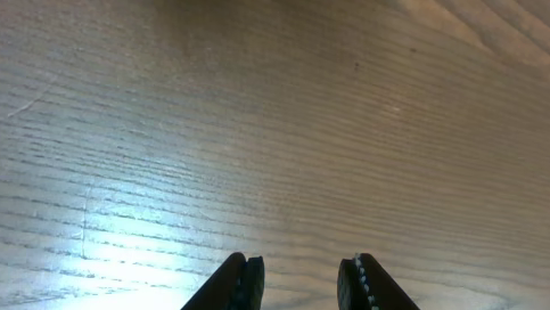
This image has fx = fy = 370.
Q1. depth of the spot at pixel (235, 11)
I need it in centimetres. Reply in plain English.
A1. Roughly 17.8cm from the viewpoint.

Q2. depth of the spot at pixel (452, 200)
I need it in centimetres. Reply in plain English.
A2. Roughly 25.4cm from the viewpoint.

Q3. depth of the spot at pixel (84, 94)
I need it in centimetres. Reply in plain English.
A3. Roughly 17.0cm from the viewpoint.

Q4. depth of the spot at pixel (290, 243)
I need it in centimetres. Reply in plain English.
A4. Roughly 22.3cm from the viewpoint.

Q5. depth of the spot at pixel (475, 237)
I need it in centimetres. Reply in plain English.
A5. Roughly 27.1cm from the viewpoint.

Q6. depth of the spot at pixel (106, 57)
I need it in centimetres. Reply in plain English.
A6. Roughly 16.8cm from the viewpoint.

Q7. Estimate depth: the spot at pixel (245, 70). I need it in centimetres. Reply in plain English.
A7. I'd estimate 18.7cm.

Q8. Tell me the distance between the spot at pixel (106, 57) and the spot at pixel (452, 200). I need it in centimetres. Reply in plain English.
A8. About 23.0cm.

